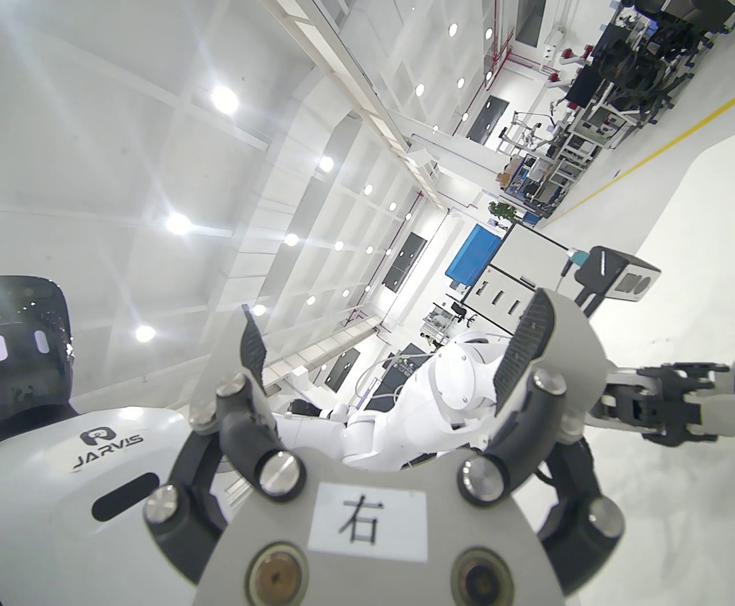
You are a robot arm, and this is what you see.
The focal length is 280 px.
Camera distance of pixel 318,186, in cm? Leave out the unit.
475.9
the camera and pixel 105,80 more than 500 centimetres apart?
No
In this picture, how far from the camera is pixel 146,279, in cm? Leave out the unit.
326.0
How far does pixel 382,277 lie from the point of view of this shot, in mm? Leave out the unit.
7489
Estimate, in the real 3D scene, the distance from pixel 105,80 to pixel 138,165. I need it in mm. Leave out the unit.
773
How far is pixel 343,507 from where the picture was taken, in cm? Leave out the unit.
6.2
